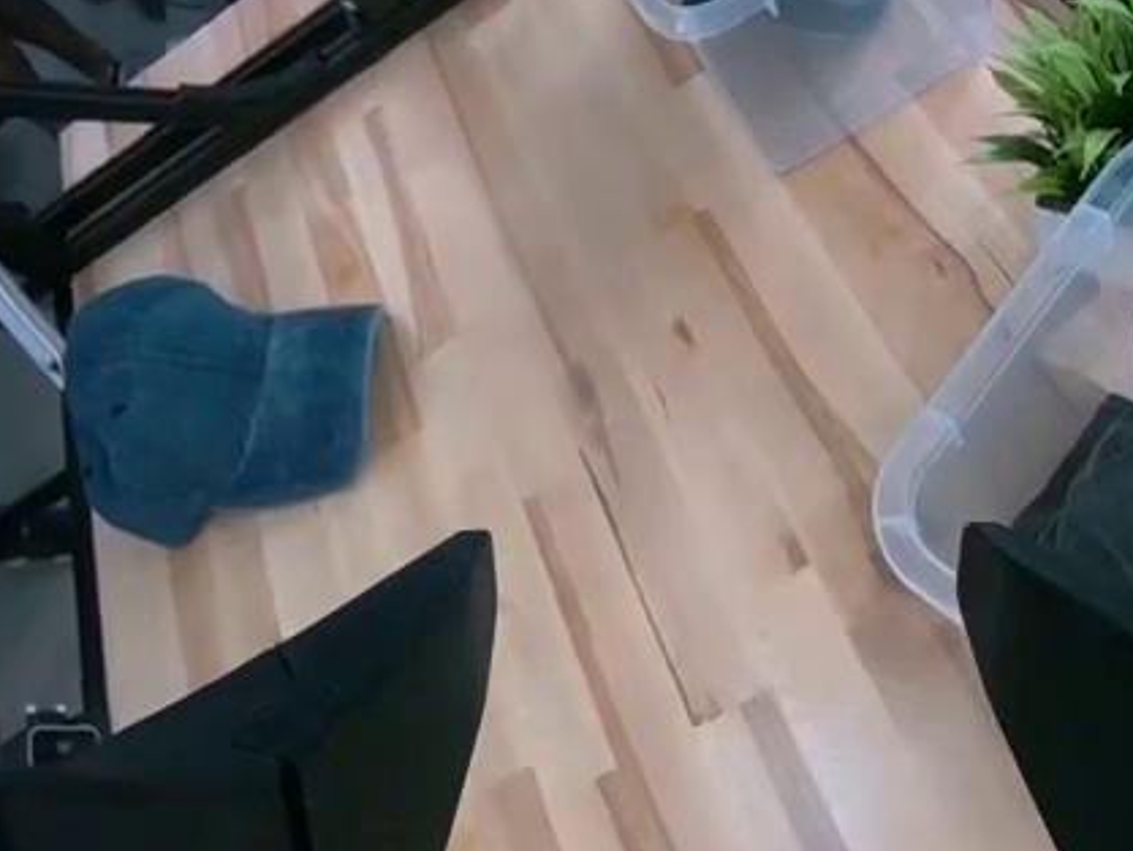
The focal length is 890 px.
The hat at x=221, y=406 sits 54 centimeters from the camera.
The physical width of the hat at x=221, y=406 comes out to 19 centimeters.
